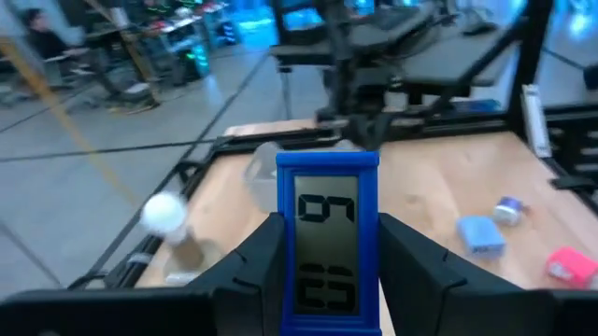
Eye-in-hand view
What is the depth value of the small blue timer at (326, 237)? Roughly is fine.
Roughly 10 cm
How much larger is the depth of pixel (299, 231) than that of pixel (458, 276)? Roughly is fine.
Roughly 4 cm
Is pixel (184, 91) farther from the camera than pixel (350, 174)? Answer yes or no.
Yes
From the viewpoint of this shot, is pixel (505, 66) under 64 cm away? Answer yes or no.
No
